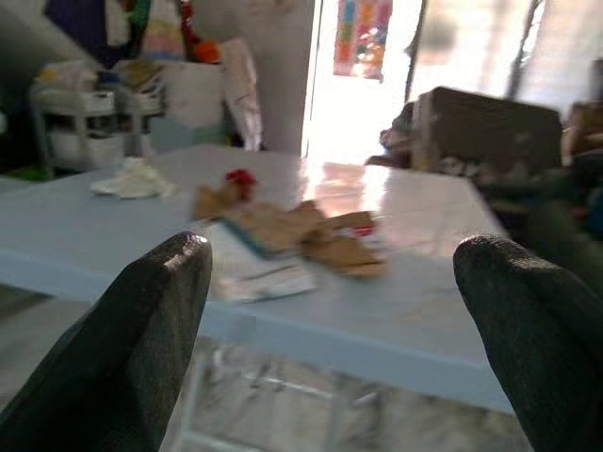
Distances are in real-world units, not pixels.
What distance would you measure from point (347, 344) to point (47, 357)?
0.282 m

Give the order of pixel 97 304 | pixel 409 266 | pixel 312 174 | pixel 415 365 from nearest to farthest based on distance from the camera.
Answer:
1. pixel 97 304
2. pixel 415 365
3. pixel 409 266
4. pixel 312 174

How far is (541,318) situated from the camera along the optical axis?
0.068m

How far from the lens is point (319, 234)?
0.464 metres

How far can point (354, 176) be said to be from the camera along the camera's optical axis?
0.920 meters

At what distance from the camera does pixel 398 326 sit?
0.344m

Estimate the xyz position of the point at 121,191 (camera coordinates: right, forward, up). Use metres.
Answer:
(-0.283, 0.609, 0.049)

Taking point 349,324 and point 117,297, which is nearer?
point 117,297

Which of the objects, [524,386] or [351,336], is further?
[351,336]

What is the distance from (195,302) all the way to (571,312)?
0.075m

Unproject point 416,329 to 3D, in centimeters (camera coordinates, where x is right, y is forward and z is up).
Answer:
(10.6, 34.1, -9.6)

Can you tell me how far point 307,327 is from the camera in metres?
0.331

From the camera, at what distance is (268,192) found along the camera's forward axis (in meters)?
0.736

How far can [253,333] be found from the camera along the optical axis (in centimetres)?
33.6

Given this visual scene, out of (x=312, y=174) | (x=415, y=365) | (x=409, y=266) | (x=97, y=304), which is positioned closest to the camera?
(x=97, y=304)

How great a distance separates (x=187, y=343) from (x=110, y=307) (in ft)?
0.082

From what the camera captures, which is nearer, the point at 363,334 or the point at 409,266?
the point at 363,334

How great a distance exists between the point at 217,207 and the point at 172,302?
0.501 meters

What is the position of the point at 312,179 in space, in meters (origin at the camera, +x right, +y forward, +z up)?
(0.031, 0.866, 0.097)

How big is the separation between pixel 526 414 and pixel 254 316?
0.923 feet

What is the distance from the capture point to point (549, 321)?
6.6 cm

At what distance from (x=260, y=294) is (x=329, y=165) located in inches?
26.77

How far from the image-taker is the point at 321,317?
34.8cm
